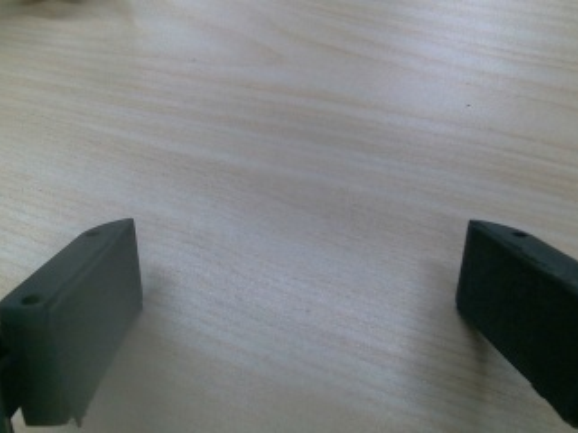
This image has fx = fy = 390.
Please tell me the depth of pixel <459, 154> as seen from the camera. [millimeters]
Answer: About 135 mm.
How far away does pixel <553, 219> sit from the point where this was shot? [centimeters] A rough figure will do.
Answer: About 13 cm.
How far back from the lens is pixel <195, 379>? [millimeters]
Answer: About 97 mm.
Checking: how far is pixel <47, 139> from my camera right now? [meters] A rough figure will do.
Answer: About 0.13 m.
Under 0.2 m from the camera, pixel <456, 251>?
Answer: Yes.
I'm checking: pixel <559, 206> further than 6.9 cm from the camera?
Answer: Yes.
